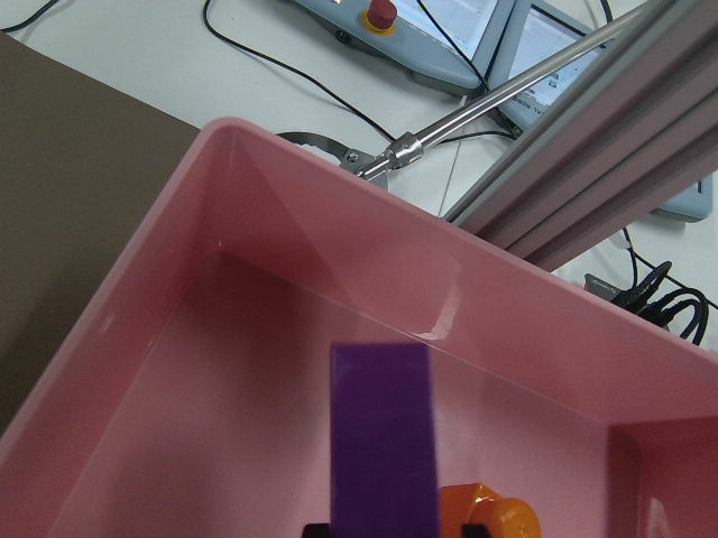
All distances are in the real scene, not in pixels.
how far between the spot at x=401, y=28 and the spot at x=558, y=108 -> 371 millimetres
Looking at this photo, is the spot at x=558, y=108 or the spot at x=401, y=28 farther from where the picture was taken? -> The spot at x=401, y=28 is more distant.
What distance is the spot at x=132, y=430 from the camera at? -> That's 244 millimetres.
what's the real distance the spot at x=132, y=430 to the spot at x=518, y=76 -> Best guess: 498 millimetres.
What's the camera's distance to the spot at x=420, y=239? -> The camera is 239 millimetres from the spot at x=420, y=239.
Estimate depth: the spot at x=301, y=150. -> It's 219 millimetres away.
